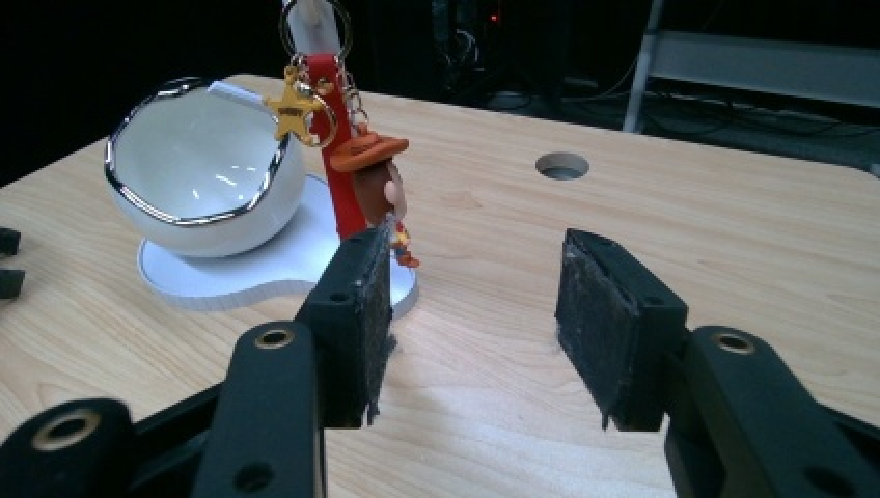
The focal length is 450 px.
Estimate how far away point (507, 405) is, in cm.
25.4
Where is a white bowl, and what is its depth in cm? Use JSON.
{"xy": [206, 179], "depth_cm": 37.4}
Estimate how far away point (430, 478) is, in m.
0.228
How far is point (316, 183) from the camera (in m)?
0.423
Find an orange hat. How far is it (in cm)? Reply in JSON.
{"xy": [368, 150], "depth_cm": 20.4}
